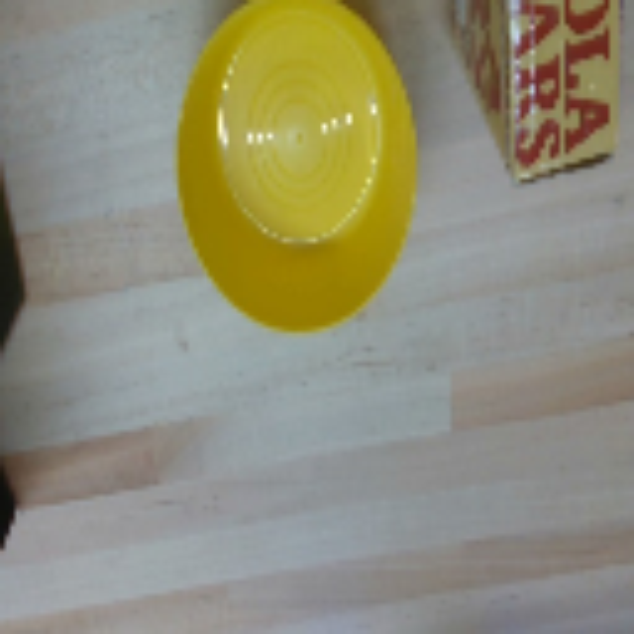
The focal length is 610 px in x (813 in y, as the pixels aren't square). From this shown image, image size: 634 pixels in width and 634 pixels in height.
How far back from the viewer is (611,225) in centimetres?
33.2

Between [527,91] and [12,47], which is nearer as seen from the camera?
[527,91]

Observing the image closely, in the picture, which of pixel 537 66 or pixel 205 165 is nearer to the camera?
pixel 537 66

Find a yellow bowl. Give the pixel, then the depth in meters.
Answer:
(299,160), 0.318 meters

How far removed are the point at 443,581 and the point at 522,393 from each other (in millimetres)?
117

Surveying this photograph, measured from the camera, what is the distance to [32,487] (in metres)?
0.385

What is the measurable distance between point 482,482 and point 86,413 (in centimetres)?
24.5

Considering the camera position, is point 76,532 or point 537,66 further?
point 76,532

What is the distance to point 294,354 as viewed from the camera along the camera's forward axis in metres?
0.354

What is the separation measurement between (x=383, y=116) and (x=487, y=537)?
22.0cm

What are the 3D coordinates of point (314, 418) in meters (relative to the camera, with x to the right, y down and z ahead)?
(-0.002, 0.047, 0.369)

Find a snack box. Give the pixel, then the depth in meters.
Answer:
(532, 86), 0.200 meters

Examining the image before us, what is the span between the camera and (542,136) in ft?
0.668

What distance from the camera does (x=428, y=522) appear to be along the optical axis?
0.397 meters

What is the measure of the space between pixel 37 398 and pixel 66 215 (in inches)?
3.61

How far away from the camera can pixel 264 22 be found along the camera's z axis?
298 mm

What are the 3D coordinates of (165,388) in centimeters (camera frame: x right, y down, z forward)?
(-9.0, 3.2, 36.2)

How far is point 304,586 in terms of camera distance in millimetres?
416

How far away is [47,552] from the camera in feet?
1.324
